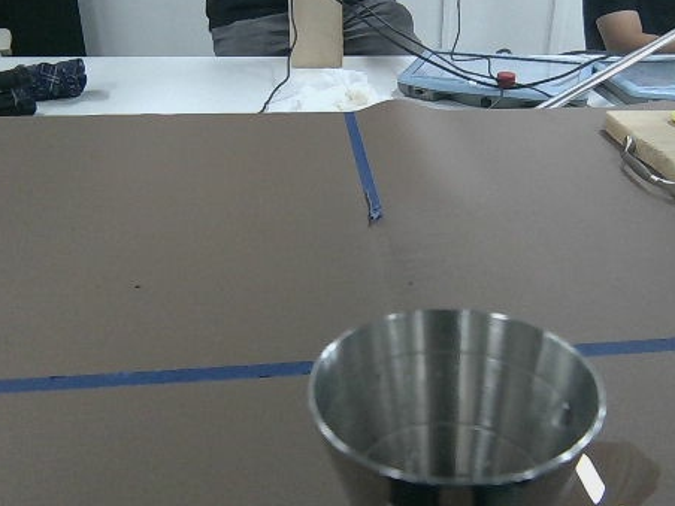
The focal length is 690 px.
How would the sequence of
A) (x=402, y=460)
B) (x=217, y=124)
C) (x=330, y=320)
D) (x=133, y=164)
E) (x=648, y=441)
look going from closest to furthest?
1. (x=402, y=460)
2. (x=648, y=441)
3. (x=330, y=320)
4. (x=133, y=164)
5. (x=217, y=124)

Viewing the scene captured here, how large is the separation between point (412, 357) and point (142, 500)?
0.484ft

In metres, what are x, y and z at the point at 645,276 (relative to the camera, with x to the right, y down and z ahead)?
(0.185, 0.014, 0.404)

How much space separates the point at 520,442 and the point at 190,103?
3.166 feet

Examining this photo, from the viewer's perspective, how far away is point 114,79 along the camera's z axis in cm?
117.4

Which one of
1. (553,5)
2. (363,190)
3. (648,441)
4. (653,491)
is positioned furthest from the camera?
(553,5)

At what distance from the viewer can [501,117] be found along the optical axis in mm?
675

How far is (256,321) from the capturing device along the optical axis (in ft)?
1.220

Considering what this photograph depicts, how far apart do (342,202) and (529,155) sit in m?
0.185

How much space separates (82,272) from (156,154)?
0.194m

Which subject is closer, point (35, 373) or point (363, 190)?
point (35, 373)

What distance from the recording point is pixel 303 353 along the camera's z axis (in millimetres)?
348

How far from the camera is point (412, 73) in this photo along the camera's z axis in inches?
43.67

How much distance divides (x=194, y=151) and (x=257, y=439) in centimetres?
35.0

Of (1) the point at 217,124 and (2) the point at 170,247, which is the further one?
(1) the point at 217,124

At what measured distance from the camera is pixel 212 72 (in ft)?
4.035

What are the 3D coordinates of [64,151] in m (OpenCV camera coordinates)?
(-0.226, -0.085, 0.595)

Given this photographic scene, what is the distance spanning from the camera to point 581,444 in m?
0.141

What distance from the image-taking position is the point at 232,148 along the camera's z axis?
60.0cm

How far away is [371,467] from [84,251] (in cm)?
34.7

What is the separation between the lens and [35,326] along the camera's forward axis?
0.372m

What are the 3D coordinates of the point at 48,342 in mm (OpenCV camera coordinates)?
(-143, 44, 360)

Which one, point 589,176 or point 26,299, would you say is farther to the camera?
point 589,176
